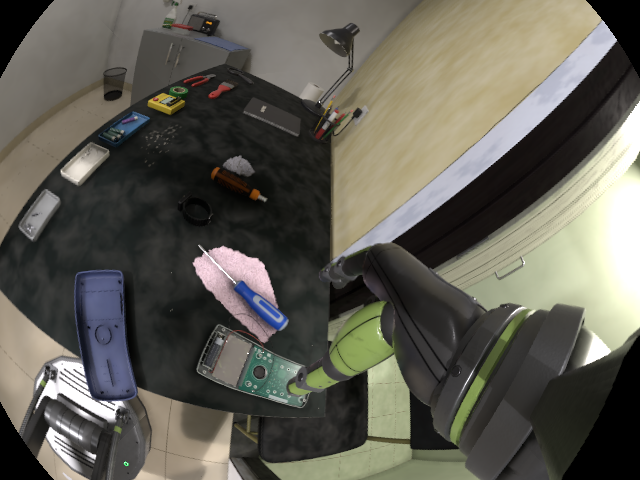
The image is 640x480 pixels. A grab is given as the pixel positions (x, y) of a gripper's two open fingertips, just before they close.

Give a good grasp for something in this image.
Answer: [[175, 201], [213, 228]]

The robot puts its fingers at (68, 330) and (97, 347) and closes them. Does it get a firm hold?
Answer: Yes

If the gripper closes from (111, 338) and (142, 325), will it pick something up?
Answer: Yes

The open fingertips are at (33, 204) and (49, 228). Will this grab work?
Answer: Yes

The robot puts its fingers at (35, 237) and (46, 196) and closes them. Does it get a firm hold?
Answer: No

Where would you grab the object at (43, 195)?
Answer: [[32, 204], [50, 228]]

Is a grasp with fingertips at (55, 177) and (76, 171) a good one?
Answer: Yes

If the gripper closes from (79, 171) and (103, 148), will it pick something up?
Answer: Yes

